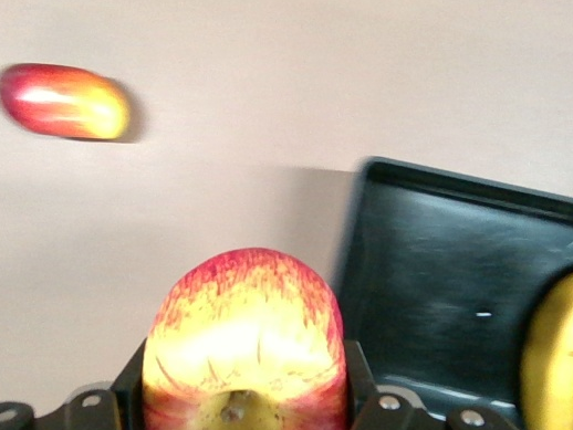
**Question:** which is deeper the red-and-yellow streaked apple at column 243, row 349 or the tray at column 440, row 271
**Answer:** tray

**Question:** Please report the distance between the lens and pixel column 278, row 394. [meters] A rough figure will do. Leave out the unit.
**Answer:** 0.12

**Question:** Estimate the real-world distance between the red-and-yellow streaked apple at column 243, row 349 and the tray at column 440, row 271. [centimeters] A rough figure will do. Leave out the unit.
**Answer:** 33

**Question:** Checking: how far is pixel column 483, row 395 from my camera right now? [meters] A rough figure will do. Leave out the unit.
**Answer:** 0.42

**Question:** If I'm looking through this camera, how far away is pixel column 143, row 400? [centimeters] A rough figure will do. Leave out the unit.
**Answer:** 13

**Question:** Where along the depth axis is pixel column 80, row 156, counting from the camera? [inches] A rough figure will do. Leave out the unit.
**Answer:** 16

